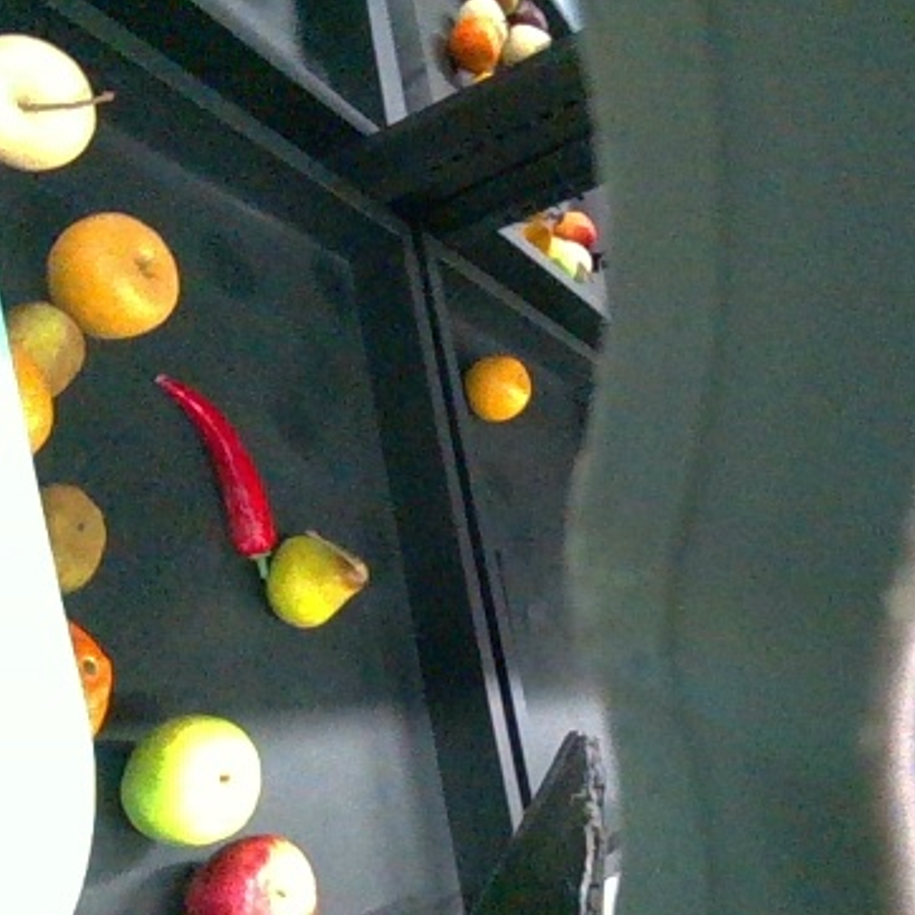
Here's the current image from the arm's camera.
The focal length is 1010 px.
Q: Calling sorted(objects, key=lambda o: o.y) on pixel coordinates with y pointing down, which is first, the red chilli or the green apple?
A: The red chilli.
Q: If the gripper is at the image centre, which way, left or right, must it move in the image to get away from the red chilli?
A: Right.
